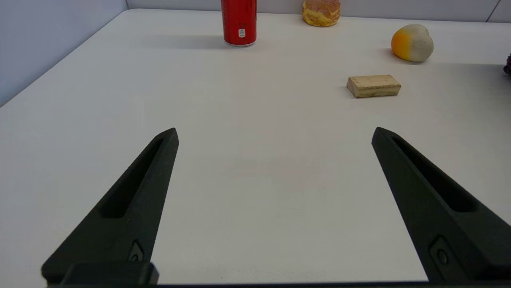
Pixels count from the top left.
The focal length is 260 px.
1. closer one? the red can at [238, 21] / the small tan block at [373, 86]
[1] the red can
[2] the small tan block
[2]
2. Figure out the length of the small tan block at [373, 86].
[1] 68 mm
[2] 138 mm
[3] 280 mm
[1]
